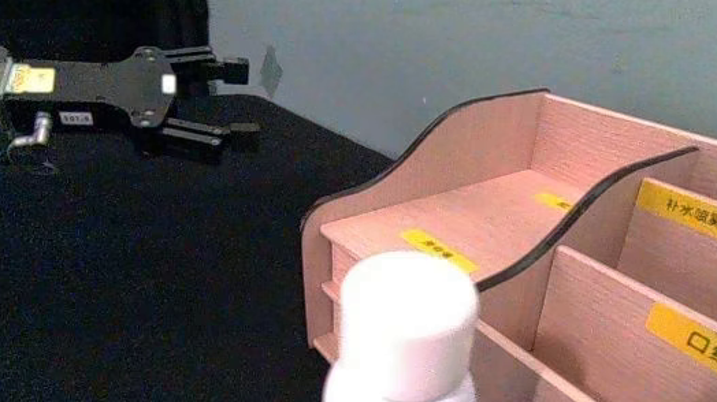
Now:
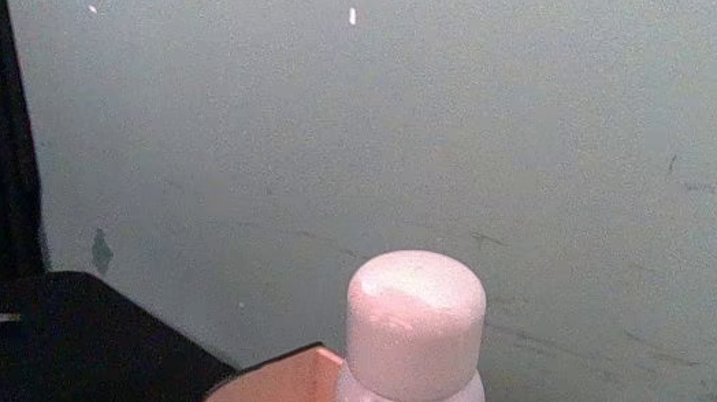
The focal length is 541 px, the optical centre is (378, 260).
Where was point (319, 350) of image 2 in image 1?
[544, 94]
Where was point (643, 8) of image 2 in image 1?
out of view
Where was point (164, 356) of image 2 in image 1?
[343, 154]
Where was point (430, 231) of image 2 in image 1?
out of view
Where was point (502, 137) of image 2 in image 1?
out of view
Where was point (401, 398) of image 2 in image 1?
moved
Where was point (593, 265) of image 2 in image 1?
out of view
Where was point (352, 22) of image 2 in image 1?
out of view
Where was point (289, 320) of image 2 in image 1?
hidden
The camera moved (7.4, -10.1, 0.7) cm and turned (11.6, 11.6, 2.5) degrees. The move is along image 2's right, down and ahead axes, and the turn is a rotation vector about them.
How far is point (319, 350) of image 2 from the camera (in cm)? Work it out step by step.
In image 1: (544, 94)
Lens distortion: small
With the camera's turn undone = (544, 94) rotated by (-11.6, -11.6, -2.5) degrees = (421, 208)
Disparity in y = 208 - 350 = -142 px
Pixels from centre = 208 - 260 = -52 px
Depth = (focal length * move down - pixels from centre * move ahead) / disparity = (541 * (-10.1) - (-52) * 0.7) / (-142) = (-5464.1 - (-36.4)) / (-142) = -5427.7 / (-142) = 38.2 cm
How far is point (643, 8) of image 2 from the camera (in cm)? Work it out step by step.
In image 1: out of view, so can't triangulate
Depth: about 27.6 cm
